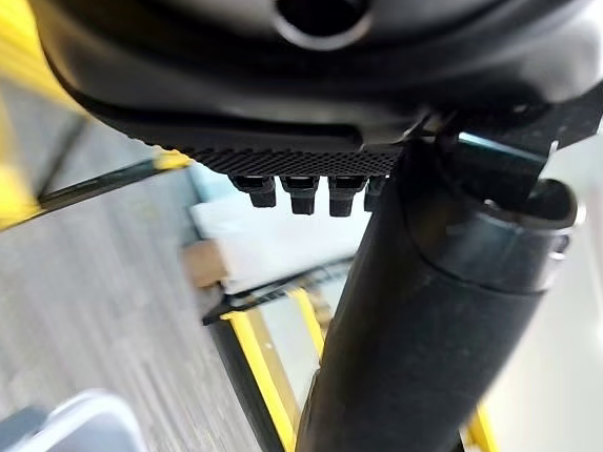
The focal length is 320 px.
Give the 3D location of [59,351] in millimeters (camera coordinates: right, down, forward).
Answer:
(-590, 308, 817)

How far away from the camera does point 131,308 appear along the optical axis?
1123 millimetres

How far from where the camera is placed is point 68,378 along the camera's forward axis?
0.812m

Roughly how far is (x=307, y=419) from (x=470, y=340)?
0.061 meters

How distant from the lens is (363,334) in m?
0.077

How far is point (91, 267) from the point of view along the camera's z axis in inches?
39.78

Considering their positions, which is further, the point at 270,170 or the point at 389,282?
the point at 270,170

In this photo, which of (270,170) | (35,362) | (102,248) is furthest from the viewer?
(102,248)

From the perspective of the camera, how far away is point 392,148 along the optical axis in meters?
0.068

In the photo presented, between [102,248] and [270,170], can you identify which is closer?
[270,170]

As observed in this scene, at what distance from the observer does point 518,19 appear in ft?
0.145

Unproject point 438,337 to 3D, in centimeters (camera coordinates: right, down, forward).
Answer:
(3.0, 2.5, 6.7)

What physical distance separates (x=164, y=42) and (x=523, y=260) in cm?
7.2

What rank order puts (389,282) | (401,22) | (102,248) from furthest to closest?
(102,248)
(389,282)
(401,22)

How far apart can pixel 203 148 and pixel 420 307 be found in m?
0.060

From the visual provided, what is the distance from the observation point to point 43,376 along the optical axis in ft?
2.475

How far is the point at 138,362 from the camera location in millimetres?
1059

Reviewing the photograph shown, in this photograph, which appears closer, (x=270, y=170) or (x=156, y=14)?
(x=156, y=14)

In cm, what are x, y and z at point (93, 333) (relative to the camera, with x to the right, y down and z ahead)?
(-58.1, 30.2, 93.1)

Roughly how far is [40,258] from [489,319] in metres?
1.064

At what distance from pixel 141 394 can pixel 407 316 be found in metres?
1.198

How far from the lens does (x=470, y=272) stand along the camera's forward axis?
61mm

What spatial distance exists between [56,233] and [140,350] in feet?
1.461
